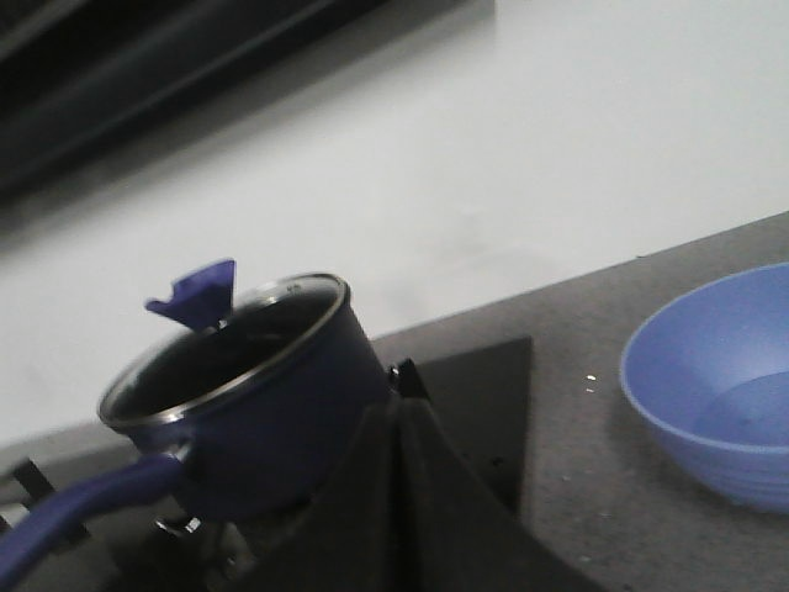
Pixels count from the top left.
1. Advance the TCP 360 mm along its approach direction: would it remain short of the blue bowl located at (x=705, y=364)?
no
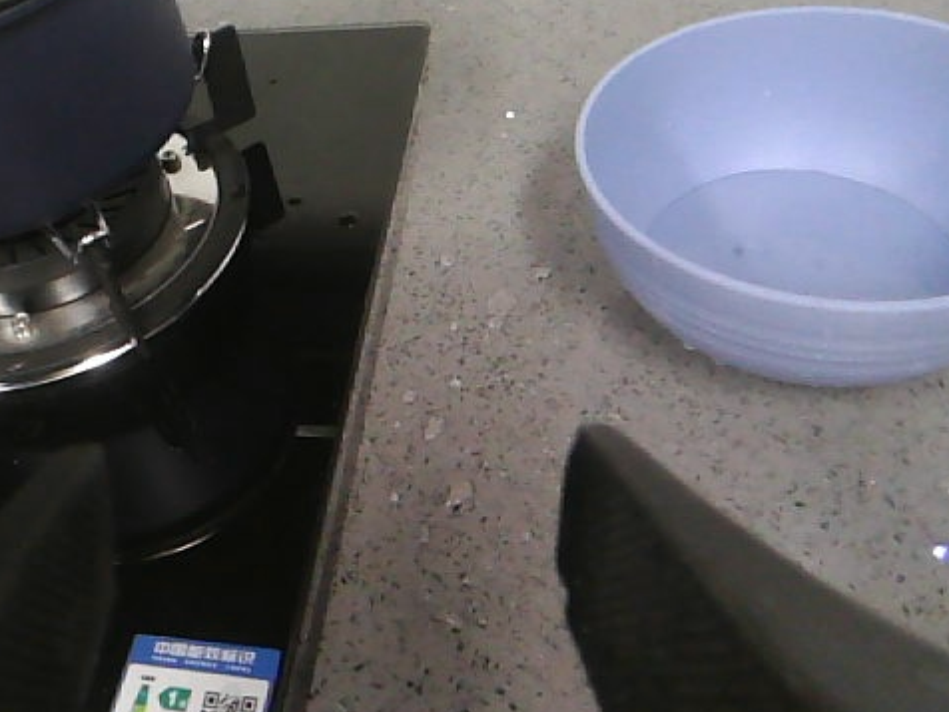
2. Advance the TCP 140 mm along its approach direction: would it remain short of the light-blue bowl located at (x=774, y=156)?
yes
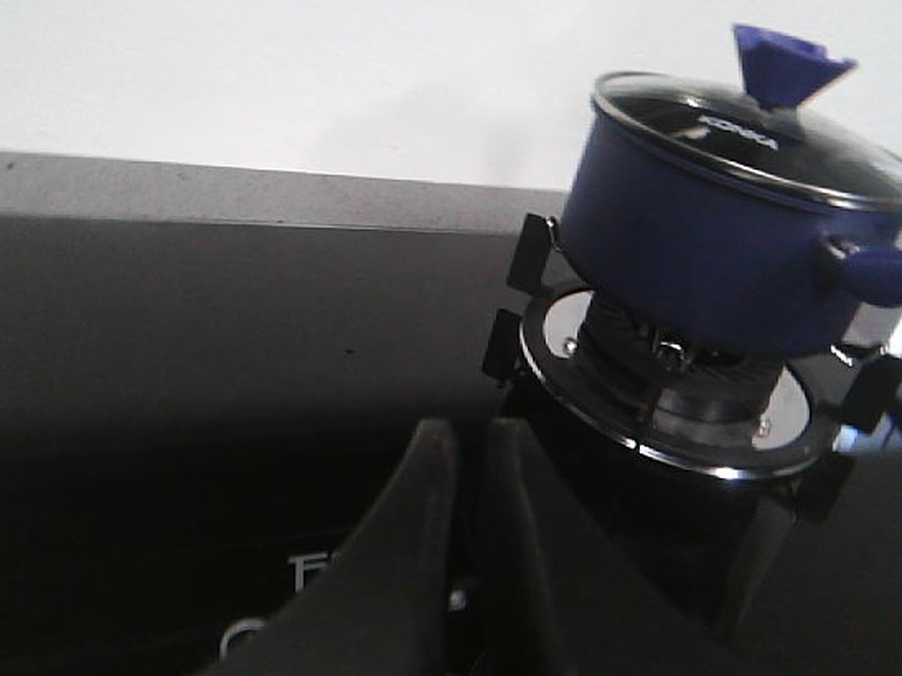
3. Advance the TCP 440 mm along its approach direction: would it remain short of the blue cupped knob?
no
